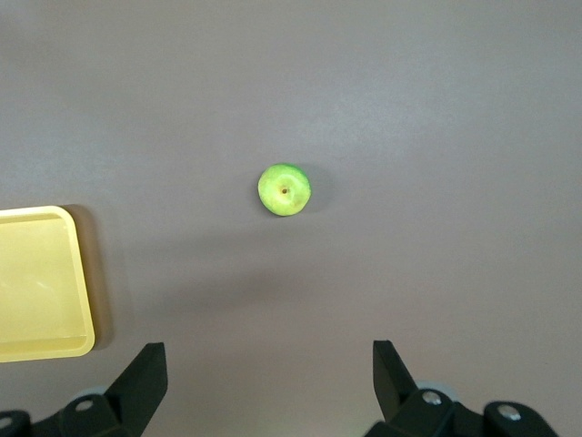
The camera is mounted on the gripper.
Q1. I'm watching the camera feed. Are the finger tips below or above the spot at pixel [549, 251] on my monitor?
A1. below

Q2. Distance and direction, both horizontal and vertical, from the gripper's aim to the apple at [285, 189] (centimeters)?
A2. right 0; up 6

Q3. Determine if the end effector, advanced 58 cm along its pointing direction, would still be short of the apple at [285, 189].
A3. no

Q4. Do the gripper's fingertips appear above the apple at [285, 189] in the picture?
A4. no

